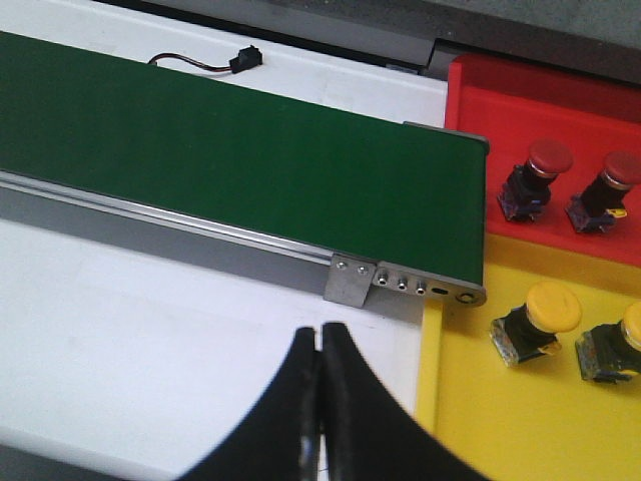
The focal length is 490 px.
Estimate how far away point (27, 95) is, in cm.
41.2
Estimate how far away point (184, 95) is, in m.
0.430
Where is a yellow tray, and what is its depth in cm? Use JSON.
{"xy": [526, 421], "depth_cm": 36.4}
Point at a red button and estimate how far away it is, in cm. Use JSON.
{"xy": [551, 155], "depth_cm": 42.0}
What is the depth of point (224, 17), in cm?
60.6
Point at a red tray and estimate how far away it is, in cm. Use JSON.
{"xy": [511, 102], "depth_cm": 57.7}
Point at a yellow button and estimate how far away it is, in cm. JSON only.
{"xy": [553, 305], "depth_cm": 33.7}
